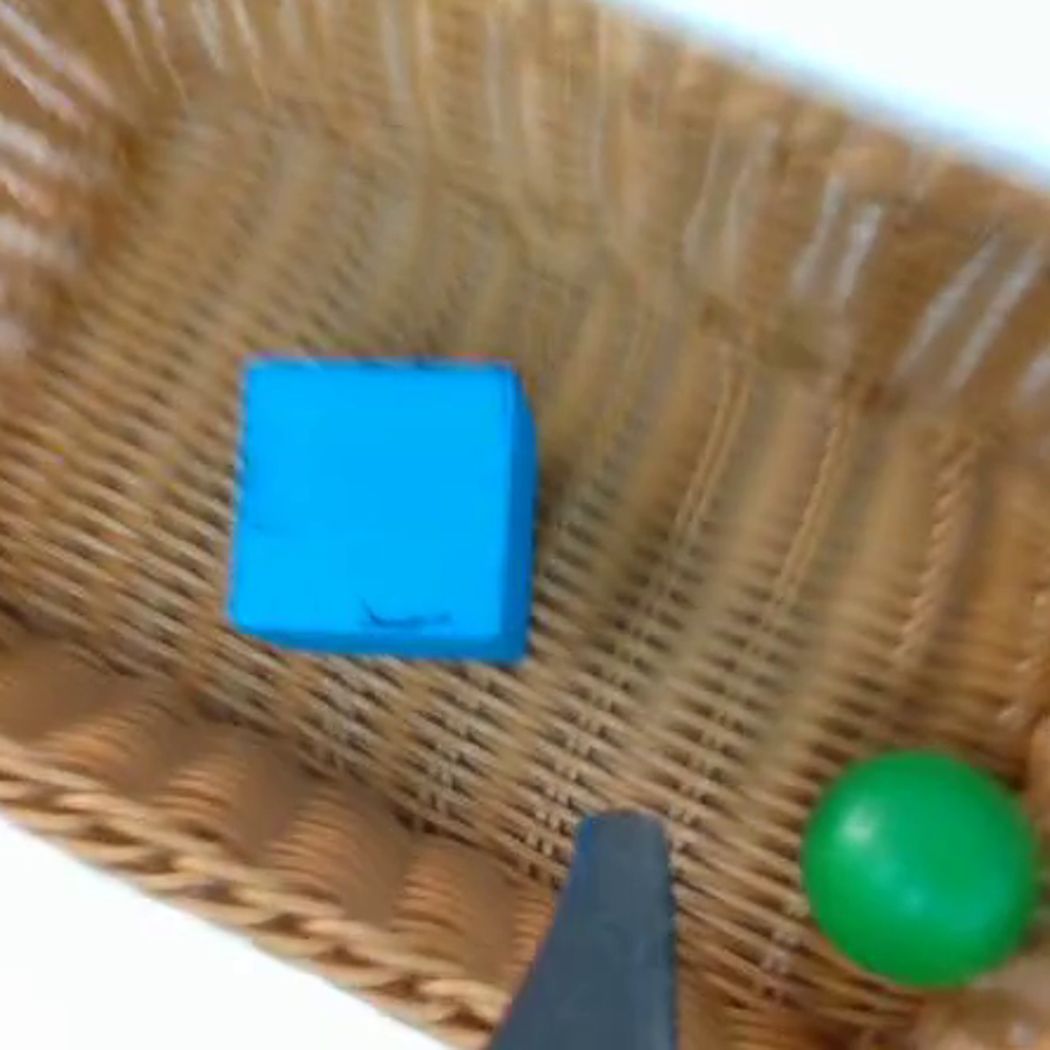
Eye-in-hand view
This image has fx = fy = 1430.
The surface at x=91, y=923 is 0.0 centimetres above the table.
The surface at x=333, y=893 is 5.7 centimetres above the table.
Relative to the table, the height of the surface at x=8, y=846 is 0.0 centimetres.
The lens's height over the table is 33.0 centimetres.
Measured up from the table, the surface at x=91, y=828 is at 6.3 centimetres.
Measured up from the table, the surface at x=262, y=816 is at 4.2 centimetres.
